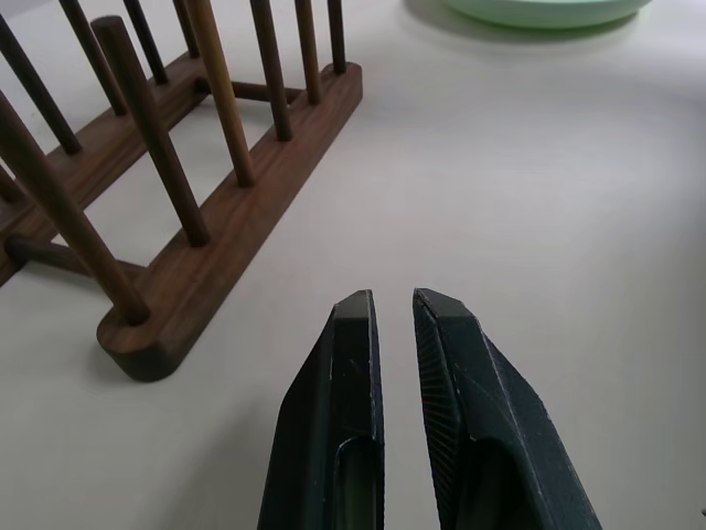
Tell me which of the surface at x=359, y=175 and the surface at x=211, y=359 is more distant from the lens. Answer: The surface at x=359, y=175
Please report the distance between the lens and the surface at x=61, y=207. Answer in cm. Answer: Approximately 11.4 cm
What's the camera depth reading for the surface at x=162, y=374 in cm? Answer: Approximately 14.9 cm
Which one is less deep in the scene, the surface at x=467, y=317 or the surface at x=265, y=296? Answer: The surface at x=467, y=317
